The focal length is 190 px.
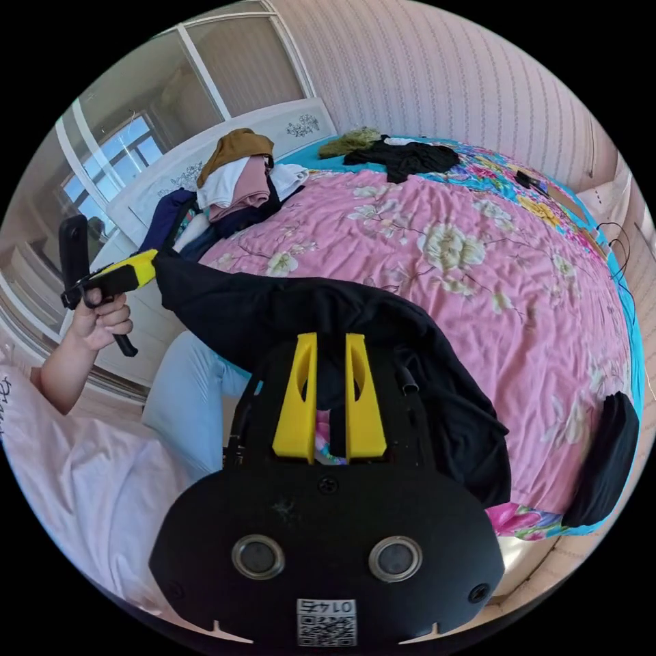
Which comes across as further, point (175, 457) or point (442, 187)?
point (442, 187)

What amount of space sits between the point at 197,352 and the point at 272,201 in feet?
2.666

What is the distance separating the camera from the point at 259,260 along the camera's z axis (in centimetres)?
71.5

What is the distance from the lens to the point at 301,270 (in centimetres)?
63.0

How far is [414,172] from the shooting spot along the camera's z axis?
836mm

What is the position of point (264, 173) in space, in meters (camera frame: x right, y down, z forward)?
(-0.320, -0.801, 0.723)

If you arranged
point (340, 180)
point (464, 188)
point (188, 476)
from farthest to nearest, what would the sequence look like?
point (340, 180)
point (464, 188)
point (188, 476)

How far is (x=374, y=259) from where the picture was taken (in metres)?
0.591

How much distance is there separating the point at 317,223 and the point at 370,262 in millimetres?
342

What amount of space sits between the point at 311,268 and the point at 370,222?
1.085ft

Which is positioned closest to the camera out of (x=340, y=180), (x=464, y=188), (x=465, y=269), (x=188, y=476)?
(x=188, y=476)

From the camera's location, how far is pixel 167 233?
2.371 ft

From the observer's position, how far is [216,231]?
88.2 centimetres

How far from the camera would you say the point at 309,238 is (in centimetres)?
70.3

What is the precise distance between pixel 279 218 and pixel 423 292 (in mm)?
795

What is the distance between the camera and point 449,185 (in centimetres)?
73.1

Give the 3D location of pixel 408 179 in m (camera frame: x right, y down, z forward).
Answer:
(0.432, -0.841, 0.780)

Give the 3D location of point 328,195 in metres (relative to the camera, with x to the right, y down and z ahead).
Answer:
(-0.002, -0.736, 0.854)

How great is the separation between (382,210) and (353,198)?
180 mm

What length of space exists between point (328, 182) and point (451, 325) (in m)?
1.074

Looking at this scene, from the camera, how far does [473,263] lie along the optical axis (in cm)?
48.4

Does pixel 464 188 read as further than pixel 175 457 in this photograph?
Yes
